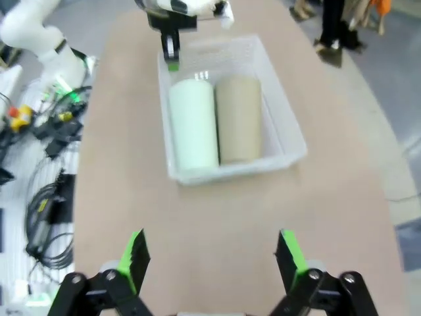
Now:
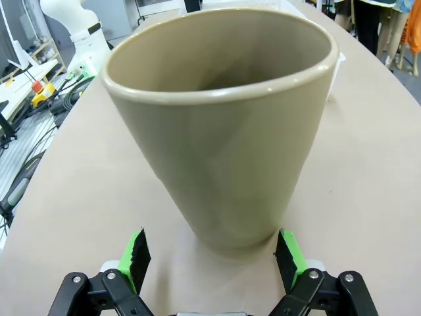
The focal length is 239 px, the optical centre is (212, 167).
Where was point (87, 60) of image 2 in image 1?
[59, 79]
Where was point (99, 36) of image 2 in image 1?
[67, 53]
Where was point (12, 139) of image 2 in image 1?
[11, 179]
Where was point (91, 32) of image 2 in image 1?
[58, 51]
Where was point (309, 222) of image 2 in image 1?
[273, 266]
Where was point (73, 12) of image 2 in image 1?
[37, 37]
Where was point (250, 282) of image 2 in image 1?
[244, 301]
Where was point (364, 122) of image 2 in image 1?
[316, 182]
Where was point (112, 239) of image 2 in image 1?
[162, 288]
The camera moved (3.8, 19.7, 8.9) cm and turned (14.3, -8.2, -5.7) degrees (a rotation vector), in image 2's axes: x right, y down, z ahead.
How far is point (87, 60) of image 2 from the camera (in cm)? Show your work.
Same point in image 1: (59, 79)
Lens distortion: too large to triangulate
Estimated depth ≈ 67.6 cm
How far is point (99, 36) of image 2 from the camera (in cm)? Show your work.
Same point in image 1: (67, 53)
Lens distortion: too large to triangulate
Estimated depth ≈ 66.1 cm
